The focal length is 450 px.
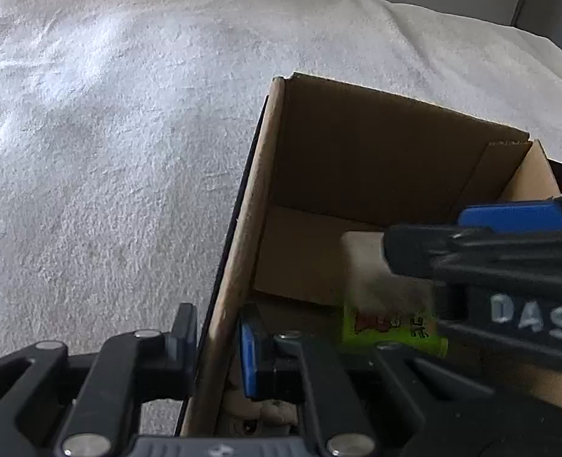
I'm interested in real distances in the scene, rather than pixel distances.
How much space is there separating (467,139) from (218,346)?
6.93 inches

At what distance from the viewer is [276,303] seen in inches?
9.30

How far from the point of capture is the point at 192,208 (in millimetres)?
279

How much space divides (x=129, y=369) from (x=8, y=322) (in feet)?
0.551

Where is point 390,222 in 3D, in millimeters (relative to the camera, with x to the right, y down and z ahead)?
(69, -3, 278)

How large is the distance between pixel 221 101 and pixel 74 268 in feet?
0.671

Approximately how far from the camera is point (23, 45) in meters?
0.421

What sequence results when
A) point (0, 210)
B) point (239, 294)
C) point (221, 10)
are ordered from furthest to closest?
point (221, 10) > point (0, 210) > point (239, 294)

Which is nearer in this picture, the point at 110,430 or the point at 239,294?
the point at 110,430

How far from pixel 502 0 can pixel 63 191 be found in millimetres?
1746

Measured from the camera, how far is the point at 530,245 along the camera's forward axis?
0.097 m

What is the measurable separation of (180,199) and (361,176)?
0.115 meters

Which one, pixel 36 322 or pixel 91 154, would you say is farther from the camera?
pixel 91 154

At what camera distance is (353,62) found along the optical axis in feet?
1.541

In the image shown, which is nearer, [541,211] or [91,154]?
[541,211]

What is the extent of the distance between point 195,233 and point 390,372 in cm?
19.5

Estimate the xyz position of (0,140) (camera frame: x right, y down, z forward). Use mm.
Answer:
(-219, -68, 300)

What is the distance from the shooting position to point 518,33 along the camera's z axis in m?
0.618

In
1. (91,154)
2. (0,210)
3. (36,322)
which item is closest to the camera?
(36,322)

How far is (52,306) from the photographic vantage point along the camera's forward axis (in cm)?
21.6

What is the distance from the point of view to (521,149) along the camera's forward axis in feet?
0.729

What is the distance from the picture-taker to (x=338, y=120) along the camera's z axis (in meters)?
0.230

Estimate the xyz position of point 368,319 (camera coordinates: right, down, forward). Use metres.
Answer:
(0.038, 0.039, 0.190)
